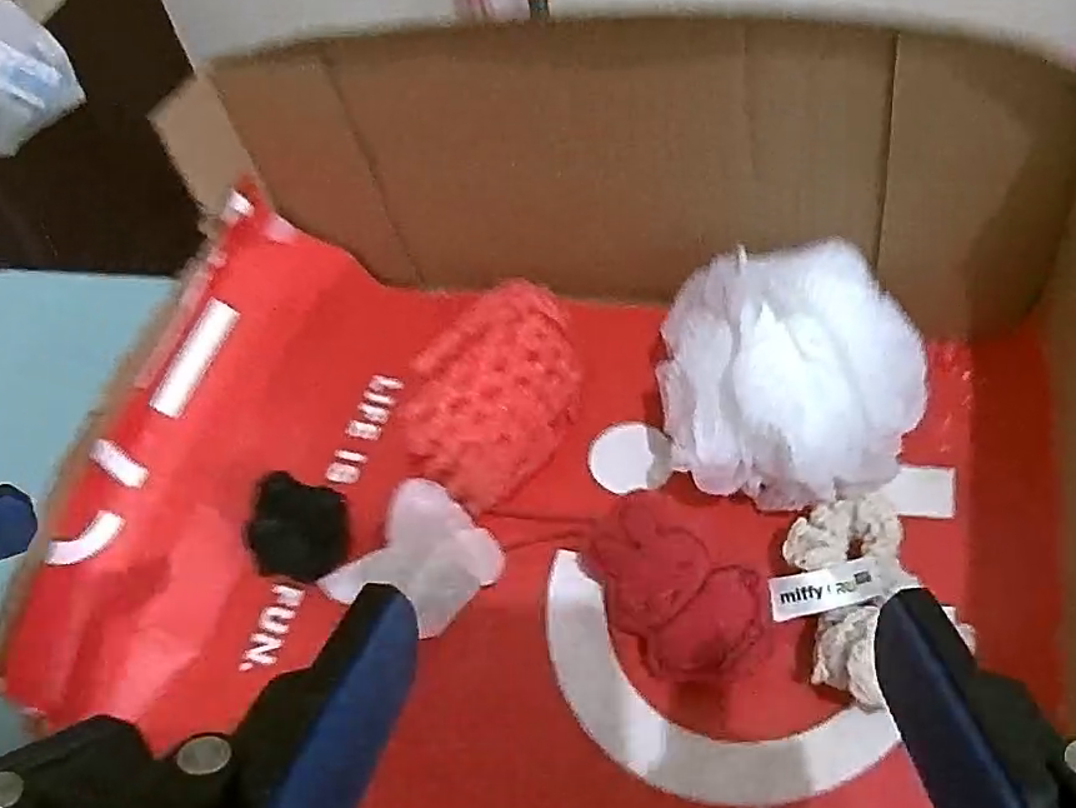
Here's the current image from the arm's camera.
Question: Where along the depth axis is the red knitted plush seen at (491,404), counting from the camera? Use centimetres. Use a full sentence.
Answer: Along the camera's viewing axis, the red knitted plush seen at (491,404) is 25.9 cm out.

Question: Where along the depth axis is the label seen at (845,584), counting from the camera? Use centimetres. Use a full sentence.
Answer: Along the camera's viewing axis, the label seen at (845,584) is 22.1 cm out.

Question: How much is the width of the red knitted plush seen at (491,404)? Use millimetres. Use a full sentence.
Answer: Measured across, the red knitted plush seen at (491,404) comes to 73 mm.

